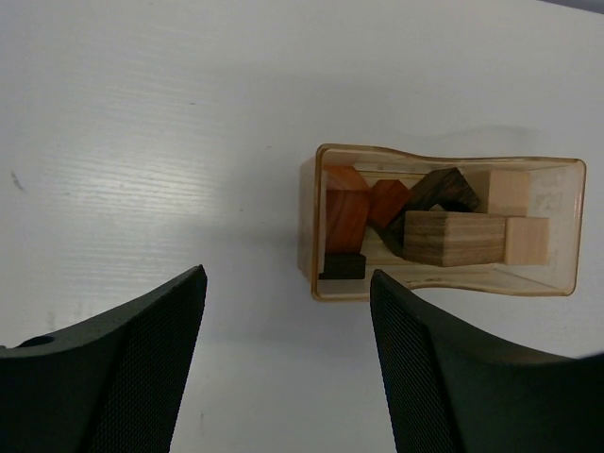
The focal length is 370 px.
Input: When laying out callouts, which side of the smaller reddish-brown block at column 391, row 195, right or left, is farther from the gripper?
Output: right
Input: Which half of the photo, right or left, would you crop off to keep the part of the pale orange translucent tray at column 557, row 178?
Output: left
